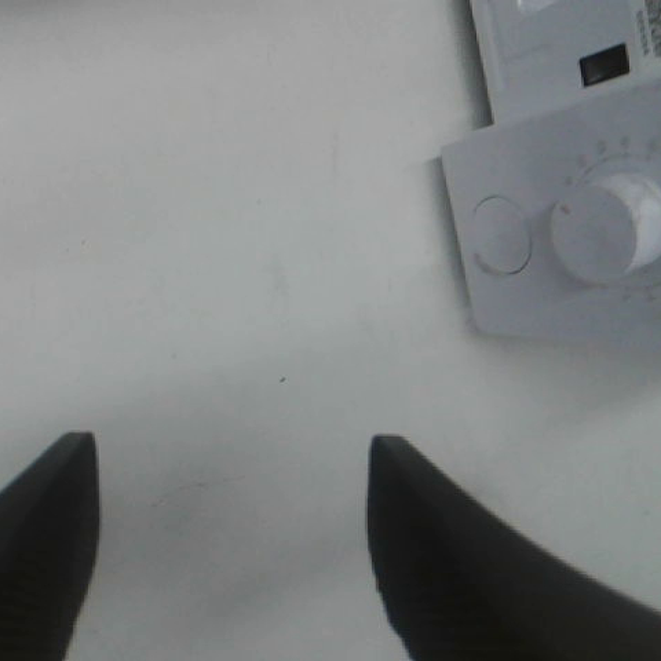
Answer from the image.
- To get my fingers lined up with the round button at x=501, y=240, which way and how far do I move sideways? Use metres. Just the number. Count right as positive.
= 0.127
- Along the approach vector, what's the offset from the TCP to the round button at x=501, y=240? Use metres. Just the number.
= 0.202
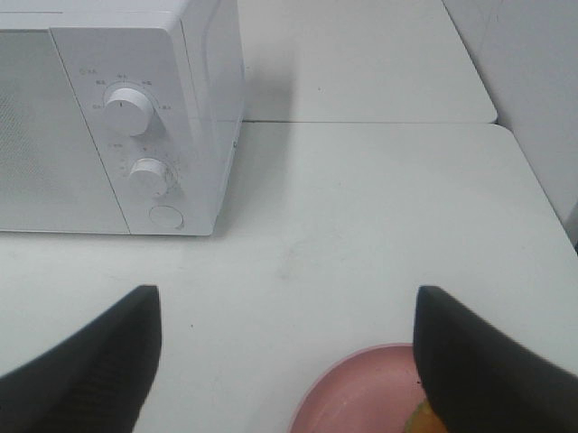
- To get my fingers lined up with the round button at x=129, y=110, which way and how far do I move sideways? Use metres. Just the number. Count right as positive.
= -0.125
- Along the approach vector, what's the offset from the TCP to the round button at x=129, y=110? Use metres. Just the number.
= 0.274
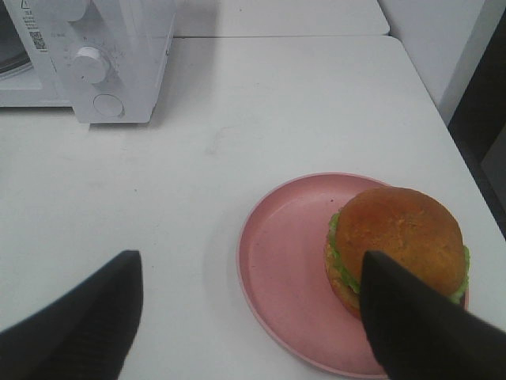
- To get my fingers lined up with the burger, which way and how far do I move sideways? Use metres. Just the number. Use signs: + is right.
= 0.115
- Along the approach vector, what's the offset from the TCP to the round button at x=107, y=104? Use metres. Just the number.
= 0.399
